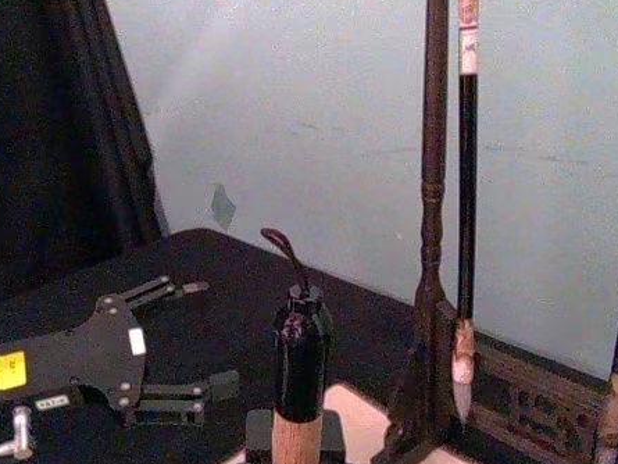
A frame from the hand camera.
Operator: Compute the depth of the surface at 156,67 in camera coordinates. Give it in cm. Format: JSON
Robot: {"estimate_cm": 80.9}
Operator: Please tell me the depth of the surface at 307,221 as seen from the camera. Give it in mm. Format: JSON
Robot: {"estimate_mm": 683}
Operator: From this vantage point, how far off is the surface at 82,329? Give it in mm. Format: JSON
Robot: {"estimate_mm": 336}
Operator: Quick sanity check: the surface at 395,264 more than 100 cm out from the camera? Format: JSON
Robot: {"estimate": false}
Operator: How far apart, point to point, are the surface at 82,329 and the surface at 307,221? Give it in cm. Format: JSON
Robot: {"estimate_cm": 38.2}
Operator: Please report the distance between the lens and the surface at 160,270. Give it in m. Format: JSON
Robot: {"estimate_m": 0.750}
